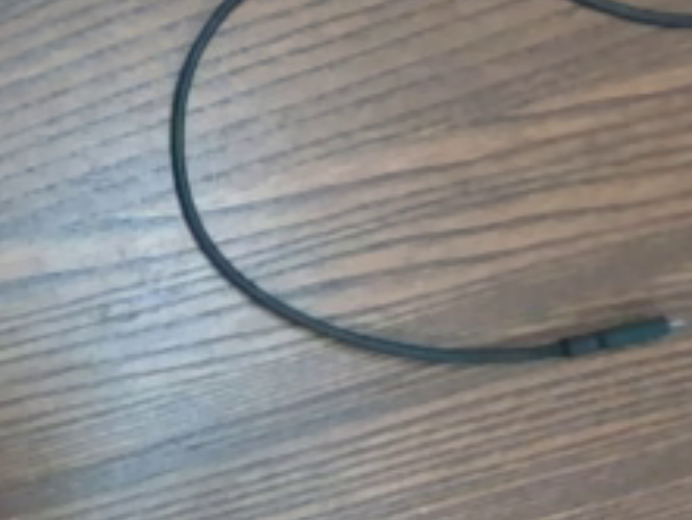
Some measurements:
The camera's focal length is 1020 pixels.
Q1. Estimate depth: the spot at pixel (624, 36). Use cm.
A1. 38.0 cm from the camera.

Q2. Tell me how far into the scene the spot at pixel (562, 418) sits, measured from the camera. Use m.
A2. Depth: 0.353 m.

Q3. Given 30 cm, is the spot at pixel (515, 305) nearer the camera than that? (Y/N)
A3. N

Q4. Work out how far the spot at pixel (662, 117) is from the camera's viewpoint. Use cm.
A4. 38.0 cm from the camera.

